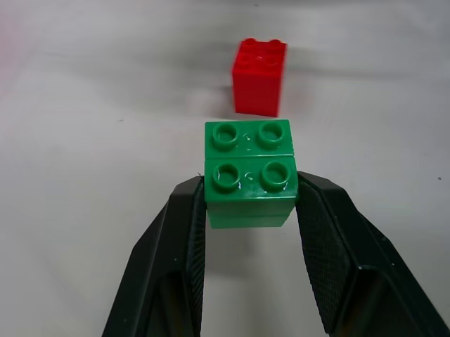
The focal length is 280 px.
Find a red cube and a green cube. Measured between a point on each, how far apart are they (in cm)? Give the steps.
Red cube: pixel (259, 76), depth ≈ 16.5 cm
Green cube: pixel (249, 172), depth ≈ 9.5 cm
Gap in the image plane ≈ 5.8 cm
Depth gap = 16.5 - 9.5 = 7.0 cm
Straight-line distance = √(gap in the image plane² + depth gap²) = √(5.8² + 7.0²) = 9.1 cm
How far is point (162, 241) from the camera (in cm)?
6.6
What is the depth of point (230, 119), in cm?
19.1
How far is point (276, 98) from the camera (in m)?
0.175
